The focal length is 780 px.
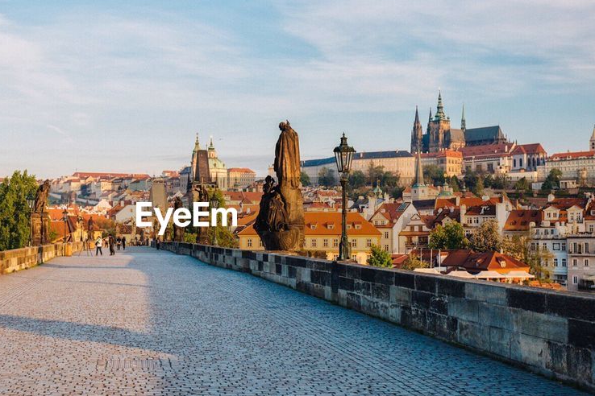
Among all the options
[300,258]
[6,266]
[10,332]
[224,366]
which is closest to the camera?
[224,366]

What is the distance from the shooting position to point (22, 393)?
6385 mm

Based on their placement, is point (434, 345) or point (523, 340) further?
point (434, 345)

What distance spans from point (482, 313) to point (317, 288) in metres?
7.38

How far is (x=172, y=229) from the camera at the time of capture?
64.7 meters

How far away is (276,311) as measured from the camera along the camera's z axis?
1287 cm

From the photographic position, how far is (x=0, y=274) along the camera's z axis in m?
23.8

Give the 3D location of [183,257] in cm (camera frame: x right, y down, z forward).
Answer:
(-619, 322, 4169)

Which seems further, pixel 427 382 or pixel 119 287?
pixel 119 287

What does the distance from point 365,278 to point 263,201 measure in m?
8.73

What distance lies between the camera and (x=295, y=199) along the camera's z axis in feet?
66.9

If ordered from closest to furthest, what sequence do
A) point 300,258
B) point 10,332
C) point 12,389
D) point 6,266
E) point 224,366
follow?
point 12,389 → point 224,366 → point 10,332 → point 300,258 → point 6,266

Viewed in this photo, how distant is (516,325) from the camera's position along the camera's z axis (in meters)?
7.61

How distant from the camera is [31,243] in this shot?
1674 inches

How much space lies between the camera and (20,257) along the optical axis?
28.6 metres

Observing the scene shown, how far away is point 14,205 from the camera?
222 feet

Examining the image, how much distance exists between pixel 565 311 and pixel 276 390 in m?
2.55

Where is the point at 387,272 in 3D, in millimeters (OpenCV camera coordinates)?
(1321, 1105, 11472)

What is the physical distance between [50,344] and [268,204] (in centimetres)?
1179

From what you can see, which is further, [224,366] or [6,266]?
[6,266]

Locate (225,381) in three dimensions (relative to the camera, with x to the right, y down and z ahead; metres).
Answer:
(-0.66, 1.67, 6.99)

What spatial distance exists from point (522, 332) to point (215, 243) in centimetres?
4203

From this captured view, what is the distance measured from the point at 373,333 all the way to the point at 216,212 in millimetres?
51483
